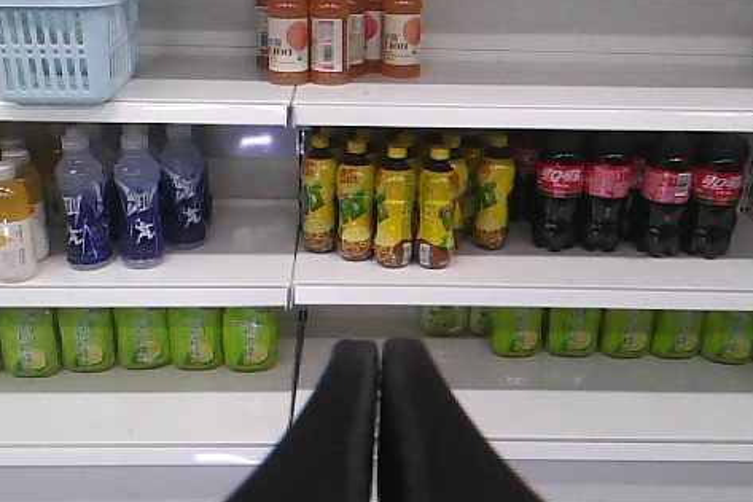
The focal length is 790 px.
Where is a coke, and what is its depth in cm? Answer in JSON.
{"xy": [561, 169], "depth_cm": 132.5}
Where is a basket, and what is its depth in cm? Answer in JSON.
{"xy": [58, 24], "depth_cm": 103.8}
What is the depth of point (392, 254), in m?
1.29
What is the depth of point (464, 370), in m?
1.47
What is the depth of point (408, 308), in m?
1.66
